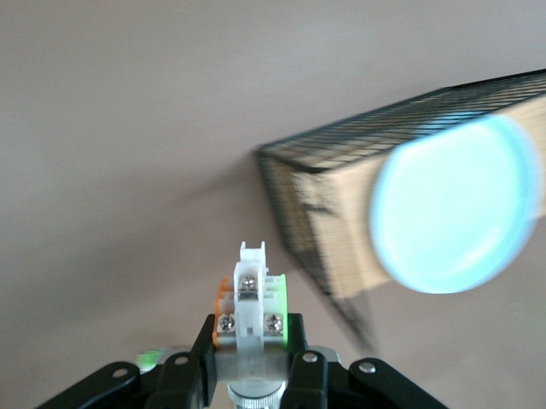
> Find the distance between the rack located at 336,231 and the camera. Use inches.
~12.1 inches.
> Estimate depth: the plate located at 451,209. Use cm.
~32.6 centimetres.
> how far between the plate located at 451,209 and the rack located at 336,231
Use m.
~0.121 metres.
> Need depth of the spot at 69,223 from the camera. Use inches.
~16.2 inches.
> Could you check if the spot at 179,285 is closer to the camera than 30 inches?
Yes.
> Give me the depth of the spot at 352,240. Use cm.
~31.3 centimetres.
